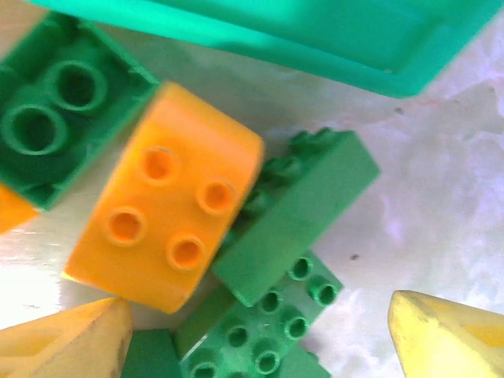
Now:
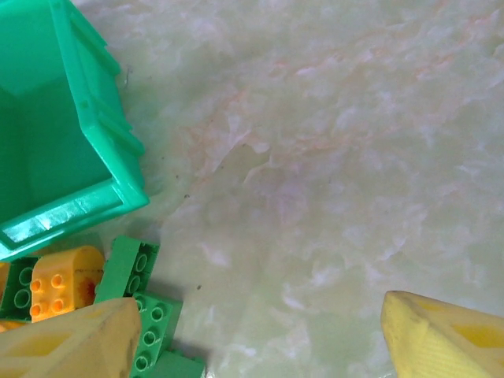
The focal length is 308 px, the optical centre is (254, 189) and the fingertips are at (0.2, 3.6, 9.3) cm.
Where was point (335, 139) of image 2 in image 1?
out of view
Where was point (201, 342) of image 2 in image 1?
[321, 333]
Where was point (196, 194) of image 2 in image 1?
[411, 118]
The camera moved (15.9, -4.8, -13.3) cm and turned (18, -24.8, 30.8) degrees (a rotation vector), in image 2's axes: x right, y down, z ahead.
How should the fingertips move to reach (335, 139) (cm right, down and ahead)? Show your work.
In image 1: out of view, so can't triangulate
Estimated depth ≈ 24.1 cm
Right of the camera = (x - centre x) · depth / focal length = (335 - 254) · 24.1 / 308 = 6.3 cm
Down from the camera = (y - centre y) · depth / focal length = (139 - 189) · 24.1 / 308 = -3.9 cm
From the fingertips = (right, down, depth) - fingertips = (6.3, -3.9, 24.1) - (0.2, 3.6, 9.3) = (6.1, -7.5, 14.8) cm
Between the fingers? no
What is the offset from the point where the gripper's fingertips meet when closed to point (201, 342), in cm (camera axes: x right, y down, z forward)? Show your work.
In image 1: (321, 333)
Lens distortion: small
Without the rotation = (321, 333) rotated by (-18, 24.8, -30.8) degrees = (677, 408)
Disparity in x = 677 - 201 = 476 px
Pixels from centre = 677 - 254 = 423 px
Depth = (focal length · move right - pixels from centre · move ahead) / disparity = (308 · 15.9 - 423 · (-13.3)) / 476 = (4897.2 - (-5625.9)) / 476 = 10523.1 / 476 = 22.1 cm
Right of the camera = (x - centre x) · depth / focal length = (201 - 254) · 22.1 / 308 = -3.8 cm
Down from the camera = (y - centre y) · depth / focal length = (342 - 189) · 22.1 / 308 = 11.0 cm
From the fingertips = (right, down, depth) - fingertips = (-3.8, 11.0, 22.1) - (0.2, 3.6, 9.3) = (-4.0, 7.4, 12.8) cm
Between the fingers? no
